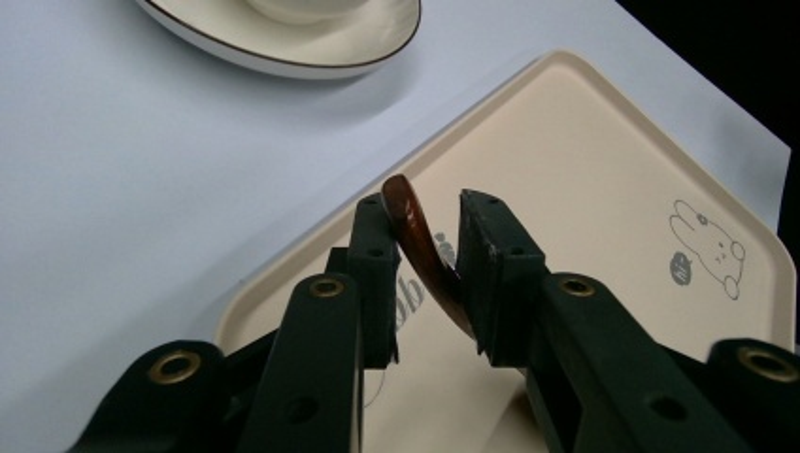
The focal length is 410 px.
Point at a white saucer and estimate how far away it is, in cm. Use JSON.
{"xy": [336, 48], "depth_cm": 24.8}
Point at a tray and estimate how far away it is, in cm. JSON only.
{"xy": [634, 221], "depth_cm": 29.7}
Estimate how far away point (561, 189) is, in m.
0.281
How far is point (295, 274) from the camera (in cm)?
17.9
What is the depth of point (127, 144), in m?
0.179
